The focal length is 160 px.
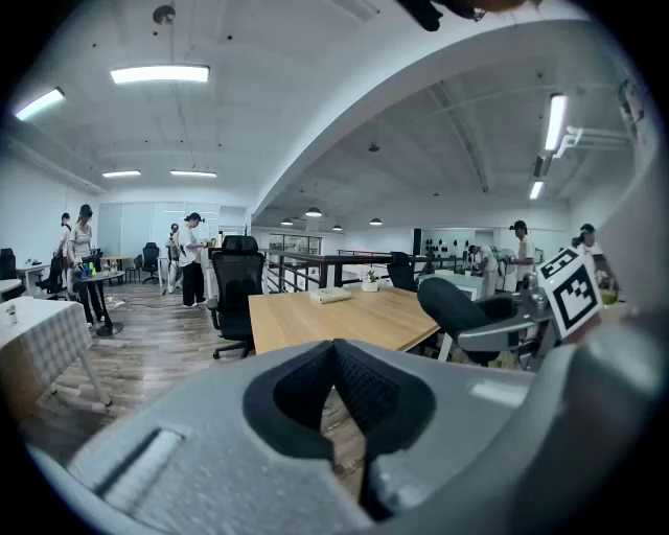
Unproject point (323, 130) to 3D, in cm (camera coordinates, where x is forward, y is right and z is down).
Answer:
(116.7, -9.4, -121.2)

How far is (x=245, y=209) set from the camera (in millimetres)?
4825

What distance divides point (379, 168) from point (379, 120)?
1.876 metres

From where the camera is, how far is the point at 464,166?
3172 mm

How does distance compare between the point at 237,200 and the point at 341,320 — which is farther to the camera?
the point at 237,200

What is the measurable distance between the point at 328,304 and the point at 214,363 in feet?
4.332

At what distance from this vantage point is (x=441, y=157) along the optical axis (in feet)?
10.211

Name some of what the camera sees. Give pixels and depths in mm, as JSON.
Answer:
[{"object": "black office chair", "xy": [235, 299], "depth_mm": 1371}]

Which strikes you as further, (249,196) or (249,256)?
(249,196)

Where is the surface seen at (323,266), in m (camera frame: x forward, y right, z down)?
(1.311, -0.087, 0.023)

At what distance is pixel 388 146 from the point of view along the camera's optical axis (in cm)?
316.6

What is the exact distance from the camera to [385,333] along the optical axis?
0.583 meters

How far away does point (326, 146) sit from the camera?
142.4cm

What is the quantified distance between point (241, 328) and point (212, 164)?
5.247 m

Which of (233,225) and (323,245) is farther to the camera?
(323,245)

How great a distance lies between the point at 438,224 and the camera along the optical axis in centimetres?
535.9

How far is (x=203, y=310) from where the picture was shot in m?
2.146

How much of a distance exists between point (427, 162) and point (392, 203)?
9.410ft
